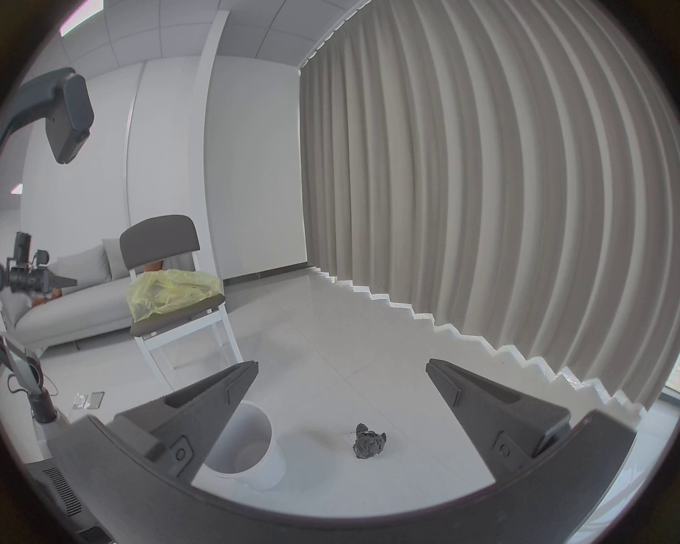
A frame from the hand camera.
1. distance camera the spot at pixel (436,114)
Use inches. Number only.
30.8
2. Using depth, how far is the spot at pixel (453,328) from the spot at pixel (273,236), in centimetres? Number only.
210.6
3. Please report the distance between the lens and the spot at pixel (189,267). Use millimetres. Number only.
1133
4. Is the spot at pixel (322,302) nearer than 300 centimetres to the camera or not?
Yes
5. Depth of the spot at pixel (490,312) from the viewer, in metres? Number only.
0.842
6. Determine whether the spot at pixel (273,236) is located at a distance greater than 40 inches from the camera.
Yes
